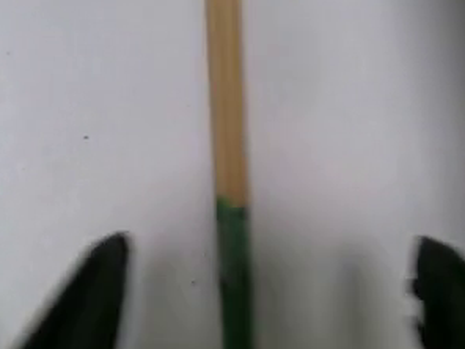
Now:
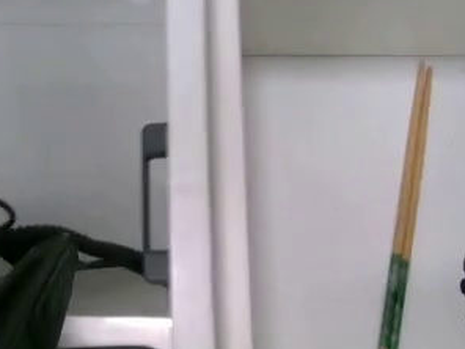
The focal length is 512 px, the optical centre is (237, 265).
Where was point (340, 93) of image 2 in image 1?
out of view
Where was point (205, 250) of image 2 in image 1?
out of view
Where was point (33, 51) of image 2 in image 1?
out of view
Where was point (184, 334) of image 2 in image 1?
out of view
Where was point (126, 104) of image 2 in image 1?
out of view
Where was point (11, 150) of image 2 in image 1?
out of view
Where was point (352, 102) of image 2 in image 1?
out of view
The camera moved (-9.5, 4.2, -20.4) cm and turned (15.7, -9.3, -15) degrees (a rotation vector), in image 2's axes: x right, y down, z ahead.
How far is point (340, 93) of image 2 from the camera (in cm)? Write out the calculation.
Match in image 1: out of view, so can't triangulate
Depth: about 40.5 cm
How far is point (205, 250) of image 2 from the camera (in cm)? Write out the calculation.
Match in image 1: out of view, so can't triangulate
Depth: about 21.2 cm
